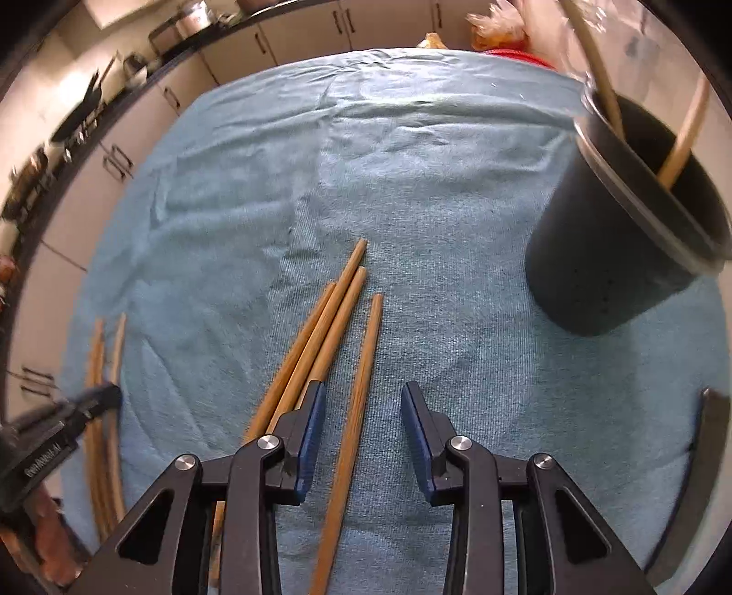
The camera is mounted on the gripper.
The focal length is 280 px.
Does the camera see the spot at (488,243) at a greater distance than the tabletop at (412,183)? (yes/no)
No

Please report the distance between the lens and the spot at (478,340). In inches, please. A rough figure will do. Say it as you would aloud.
Five inches

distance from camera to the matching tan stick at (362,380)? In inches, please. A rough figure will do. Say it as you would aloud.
Five inches

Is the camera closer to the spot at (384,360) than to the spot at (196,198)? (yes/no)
Yes

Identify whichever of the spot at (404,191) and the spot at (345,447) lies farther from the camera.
The spot at (404,191)

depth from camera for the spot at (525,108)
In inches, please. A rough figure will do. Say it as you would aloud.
Seven inches

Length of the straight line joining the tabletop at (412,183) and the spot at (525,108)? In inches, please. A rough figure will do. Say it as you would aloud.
Seven inches

